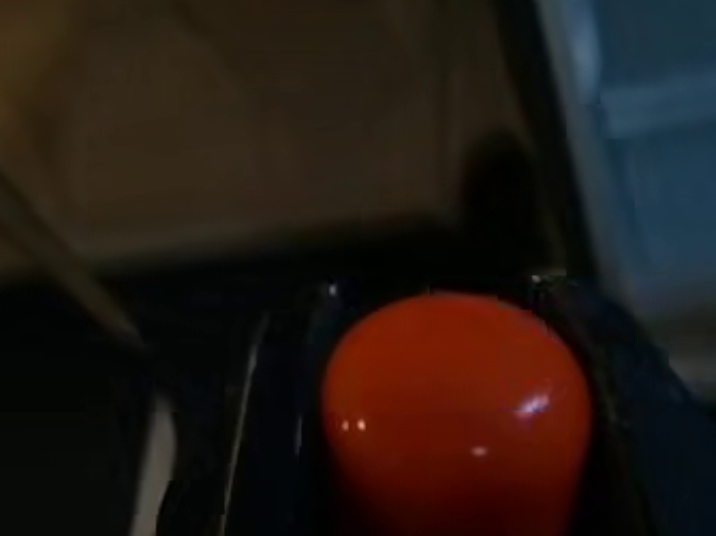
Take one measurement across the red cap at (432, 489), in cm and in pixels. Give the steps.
True span: about 2.1 cm
Opposite edges: (332, 489), (578, 489)
Span in the image = 578 - 332 = 246 px
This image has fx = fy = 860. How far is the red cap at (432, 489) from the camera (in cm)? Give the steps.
Distance from the camera = focal length * true span / span in the image = 860 * 2.1 / 246 = 7.3 cm
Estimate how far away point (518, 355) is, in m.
0.075
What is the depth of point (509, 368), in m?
0.074
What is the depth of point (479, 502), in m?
0.069
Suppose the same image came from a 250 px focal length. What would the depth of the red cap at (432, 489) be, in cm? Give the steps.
Distance from the camera = focal length * true span / span in the image = 250 * 2.1 / 246 = 2.1 cm
